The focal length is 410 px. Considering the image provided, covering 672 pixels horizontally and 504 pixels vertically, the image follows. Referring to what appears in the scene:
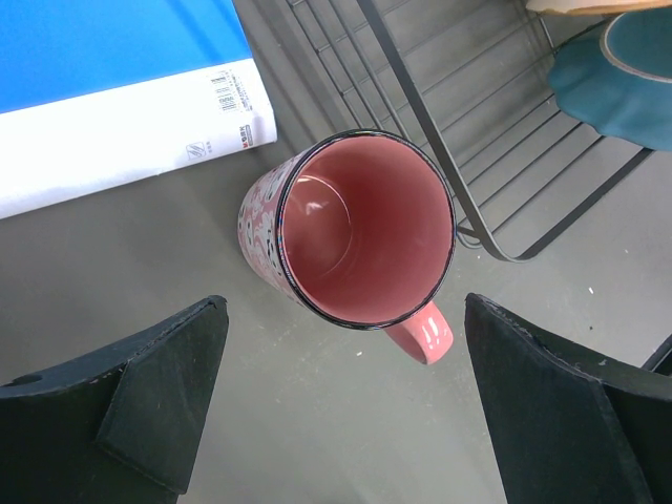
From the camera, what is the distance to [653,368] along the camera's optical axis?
44.2 centimetres

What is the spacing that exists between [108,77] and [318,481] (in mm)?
302

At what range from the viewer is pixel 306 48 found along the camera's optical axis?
0.278 meters

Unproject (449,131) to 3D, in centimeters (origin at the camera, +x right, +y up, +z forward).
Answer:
(8.6, 9.6, 32.5)

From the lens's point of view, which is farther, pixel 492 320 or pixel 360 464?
pixel 360 464

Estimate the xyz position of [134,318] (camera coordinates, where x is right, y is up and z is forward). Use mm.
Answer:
(-127, -41, 251)

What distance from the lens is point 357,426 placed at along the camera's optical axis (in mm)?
313

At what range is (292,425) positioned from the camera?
29.3cm

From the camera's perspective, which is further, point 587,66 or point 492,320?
point 587,66

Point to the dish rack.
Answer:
(452, 138)

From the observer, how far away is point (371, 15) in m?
0.178

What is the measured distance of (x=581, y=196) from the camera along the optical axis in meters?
0.384

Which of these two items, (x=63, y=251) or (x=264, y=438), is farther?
(x=264, y=438)

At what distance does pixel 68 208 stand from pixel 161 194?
0.050 metres

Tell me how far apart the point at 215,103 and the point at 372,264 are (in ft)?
0.448

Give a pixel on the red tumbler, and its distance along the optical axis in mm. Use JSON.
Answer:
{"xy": [352, 225], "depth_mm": 288}

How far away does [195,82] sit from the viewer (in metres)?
0.242

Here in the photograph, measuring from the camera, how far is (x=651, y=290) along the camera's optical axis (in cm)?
43.1

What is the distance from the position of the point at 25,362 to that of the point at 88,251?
71 millimetres
